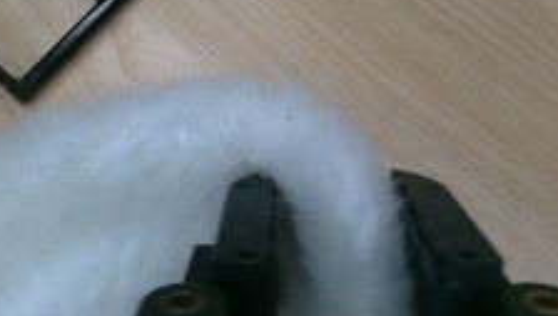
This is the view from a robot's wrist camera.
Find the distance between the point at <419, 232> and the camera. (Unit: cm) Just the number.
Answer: 8.3
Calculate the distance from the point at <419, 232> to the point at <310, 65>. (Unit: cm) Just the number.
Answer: 6.6
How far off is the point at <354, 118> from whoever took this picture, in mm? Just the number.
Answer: 133
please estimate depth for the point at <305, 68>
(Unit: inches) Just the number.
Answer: 5.4
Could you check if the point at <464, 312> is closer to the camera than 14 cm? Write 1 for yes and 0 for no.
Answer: 1
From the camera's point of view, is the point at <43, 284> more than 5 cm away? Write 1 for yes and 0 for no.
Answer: 1
